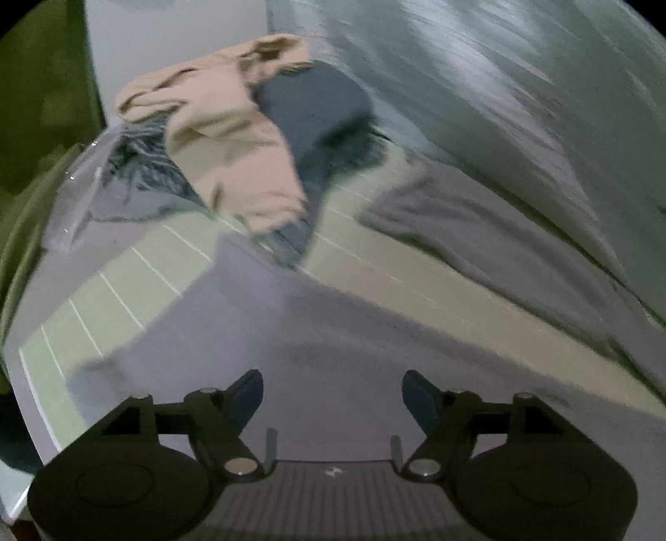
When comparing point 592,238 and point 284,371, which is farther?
point 592,238

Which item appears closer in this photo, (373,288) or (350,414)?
(350,414)

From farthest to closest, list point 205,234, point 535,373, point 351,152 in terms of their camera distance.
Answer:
point 351,152 > point 205,234 > point 535,373

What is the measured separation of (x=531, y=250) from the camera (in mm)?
326

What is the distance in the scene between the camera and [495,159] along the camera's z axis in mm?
358

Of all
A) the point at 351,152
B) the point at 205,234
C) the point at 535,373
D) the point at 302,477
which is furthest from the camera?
the point at 351,152

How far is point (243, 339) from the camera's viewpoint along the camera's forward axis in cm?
23.1

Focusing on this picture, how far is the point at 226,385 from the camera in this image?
208 millimetres

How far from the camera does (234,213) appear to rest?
30.7 centimetres

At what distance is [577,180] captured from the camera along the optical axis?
291 millimetres

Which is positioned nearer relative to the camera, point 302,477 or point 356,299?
point 302,477

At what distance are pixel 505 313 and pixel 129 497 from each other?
0.305m

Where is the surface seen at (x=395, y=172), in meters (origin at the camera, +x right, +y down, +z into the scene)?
(0.087, -0.180, 0.396)

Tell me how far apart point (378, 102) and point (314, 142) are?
8.94 inches

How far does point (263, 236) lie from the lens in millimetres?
298

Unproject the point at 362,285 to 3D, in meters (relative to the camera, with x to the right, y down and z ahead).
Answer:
(0.026, -0.016, 0.271)

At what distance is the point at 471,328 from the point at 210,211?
0.956 feet

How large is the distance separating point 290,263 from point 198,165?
0.158 metres

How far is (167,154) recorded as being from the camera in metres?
0.291

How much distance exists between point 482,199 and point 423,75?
0.637ft

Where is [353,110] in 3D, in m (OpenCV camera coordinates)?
(0.024, -0.224, 0.311)

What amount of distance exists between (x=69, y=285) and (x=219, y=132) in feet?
0.759

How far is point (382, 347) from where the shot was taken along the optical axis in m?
0.236
